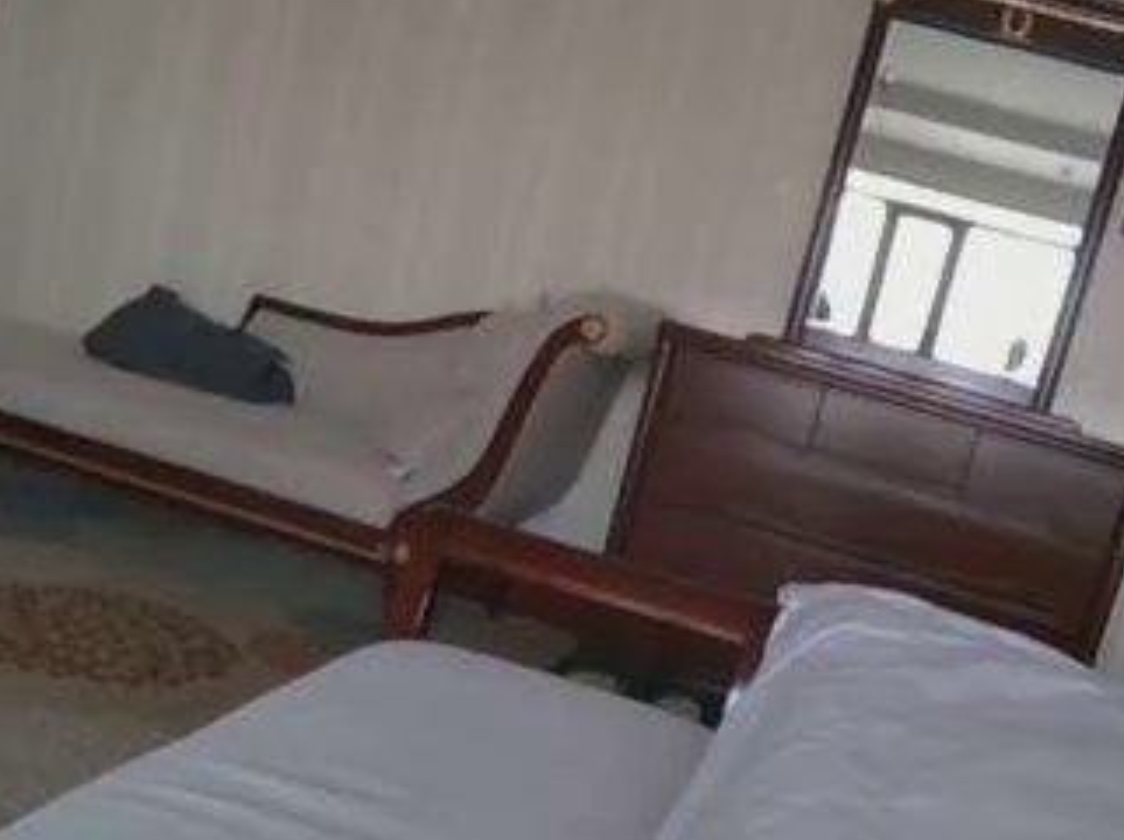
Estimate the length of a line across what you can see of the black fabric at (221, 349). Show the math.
Physical span: about 44.9 cm
Opposite edges: (107, 317), (288, 369)
Span in the image = sqrt((288 - 107)^2 + (369 - 317)^2) = 188 px
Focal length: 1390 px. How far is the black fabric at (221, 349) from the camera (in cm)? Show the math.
Depth = focal length * physical span / span in the image = 1390 * 44.9 / 188 = 332.0 cm
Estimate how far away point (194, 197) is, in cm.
370.9
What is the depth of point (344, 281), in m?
3.689
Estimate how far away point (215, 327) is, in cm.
345.4
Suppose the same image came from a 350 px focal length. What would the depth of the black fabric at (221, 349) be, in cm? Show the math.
Depth = focal length * physical span / span in the image = 350 * 44.9 / 188 = 83.6 cm
